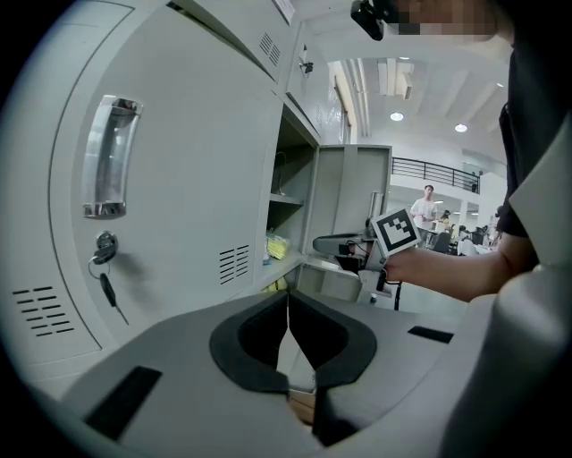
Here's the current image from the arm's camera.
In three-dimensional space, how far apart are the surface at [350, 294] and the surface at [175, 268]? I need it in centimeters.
~55.8 cm
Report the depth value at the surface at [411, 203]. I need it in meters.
~4.522 m
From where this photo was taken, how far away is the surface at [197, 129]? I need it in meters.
~0.124 m
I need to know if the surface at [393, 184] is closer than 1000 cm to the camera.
yes
